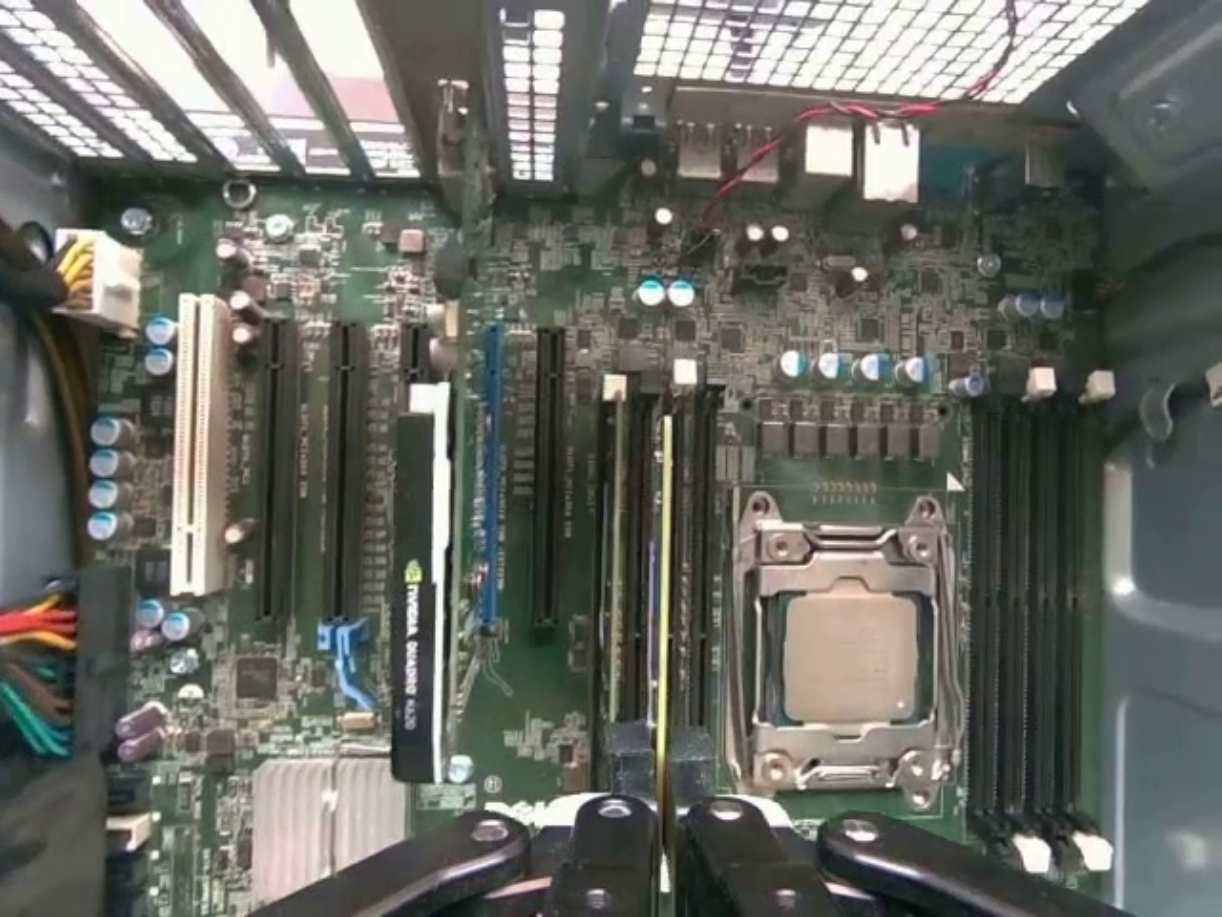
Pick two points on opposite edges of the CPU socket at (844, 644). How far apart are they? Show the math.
Real size: about 8.4 cm
Edge pixels: (841, 790), (847, 524)
Apparent size = sqrt((847 - 841)^2 + (790 - 524)^2) = 266 px
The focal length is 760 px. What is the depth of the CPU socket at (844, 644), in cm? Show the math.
Depth = focal length * real size / apparent size = 760 * 8.4 / 266 = 24.0 cm
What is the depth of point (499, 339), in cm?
23.4
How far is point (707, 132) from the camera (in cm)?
22.6
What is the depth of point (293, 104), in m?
0.187
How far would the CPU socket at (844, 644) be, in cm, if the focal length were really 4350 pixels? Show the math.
Depth = focal length * real size / apparent size = 4350 * 8.4 / 266 = 137.4 cm
